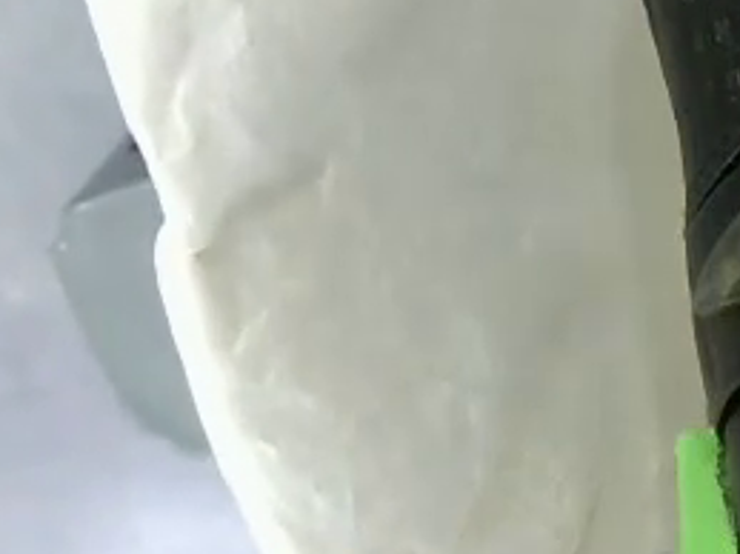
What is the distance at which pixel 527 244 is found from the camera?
198 millimetres

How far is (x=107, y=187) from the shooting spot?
0.888 m

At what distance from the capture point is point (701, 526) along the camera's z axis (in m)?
0.124

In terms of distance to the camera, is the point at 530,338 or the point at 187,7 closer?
the point at 187,7

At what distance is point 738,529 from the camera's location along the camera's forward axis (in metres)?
0.114

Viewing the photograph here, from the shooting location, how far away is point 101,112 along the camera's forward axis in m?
1.281

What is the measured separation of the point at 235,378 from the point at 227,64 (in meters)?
0.048

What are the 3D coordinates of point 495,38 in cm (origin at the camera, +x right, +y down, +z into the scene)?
(2.2, -4.3, 18.1)

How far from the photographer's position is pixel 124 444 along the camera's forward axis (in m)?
1.513

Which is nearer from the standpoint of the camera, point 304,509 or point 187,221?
point 187,221

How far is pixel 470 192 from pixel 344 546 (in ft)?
0.222

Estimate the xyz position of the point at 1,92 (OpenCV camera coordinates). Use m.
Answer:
(-0.494, -0.233, 1.305)

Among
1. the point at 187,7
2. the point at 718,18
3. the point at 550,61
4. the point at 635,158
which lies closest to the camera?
the point at 718,18

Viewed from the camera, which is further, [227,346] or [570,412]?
[570,412]

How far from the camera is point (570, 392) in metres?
0.214

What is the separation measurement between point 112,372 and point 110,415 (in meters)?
0.578

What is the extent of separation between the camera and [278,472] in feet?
0.556

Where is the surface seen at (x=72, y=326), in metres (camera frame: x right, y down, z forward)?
(-0.424, 0.072, 1.438)

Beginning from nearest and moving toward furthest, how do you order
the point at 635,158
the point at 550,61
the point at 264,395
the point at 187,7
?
the point at 187,7 → the point at 264,395 → the point at 550,61 → the point at 635,158

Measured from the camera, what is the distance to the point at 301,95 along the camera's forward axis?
0.160 meters

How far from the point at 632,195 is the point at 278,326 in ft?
0.285

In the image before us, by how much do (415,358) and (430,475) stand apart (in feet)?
0.078

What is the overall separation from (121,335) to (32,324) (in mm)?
593
